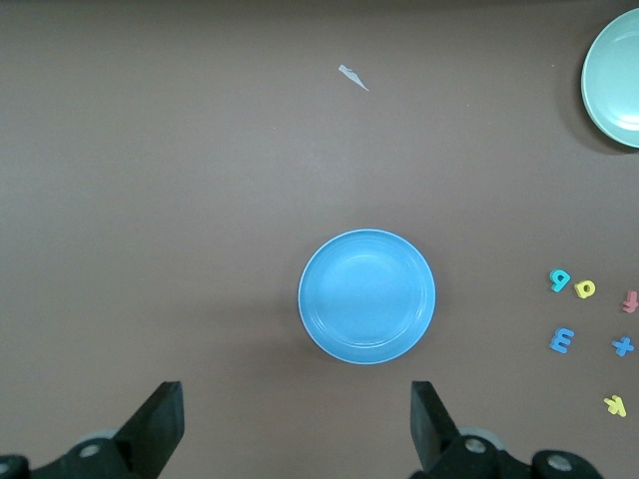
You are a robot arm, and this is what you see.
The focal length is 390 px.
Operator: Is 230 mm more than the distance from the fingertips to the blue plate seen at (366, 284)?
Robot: No.
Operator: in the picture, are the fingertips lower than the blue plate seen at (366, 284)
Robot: Yes.
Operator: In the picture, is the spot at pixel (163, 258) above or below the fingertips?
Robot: Above.
